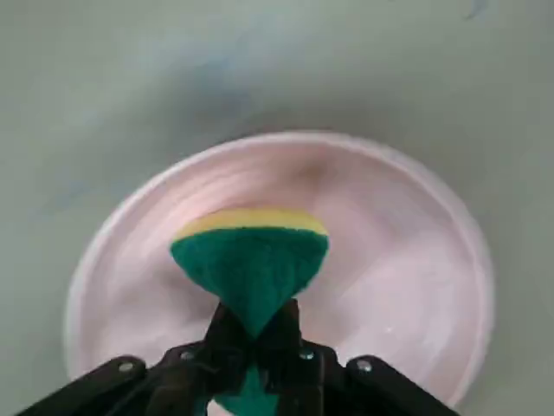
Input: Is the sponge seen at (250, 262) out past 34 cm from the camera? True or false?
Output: false
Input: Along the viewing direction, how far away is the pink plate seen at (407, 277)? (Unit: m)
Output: 0.178 m
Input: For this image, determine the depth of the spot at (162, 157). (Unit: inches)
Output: 6.1 in
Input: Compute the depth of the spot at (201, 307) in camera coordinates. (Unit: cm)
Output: 17.5 cm
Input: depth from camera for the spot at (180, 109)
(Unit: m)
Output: 0.149 m
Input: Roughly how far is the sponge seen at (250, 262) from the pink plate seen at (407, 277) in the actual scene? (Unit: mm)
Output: 91 mm
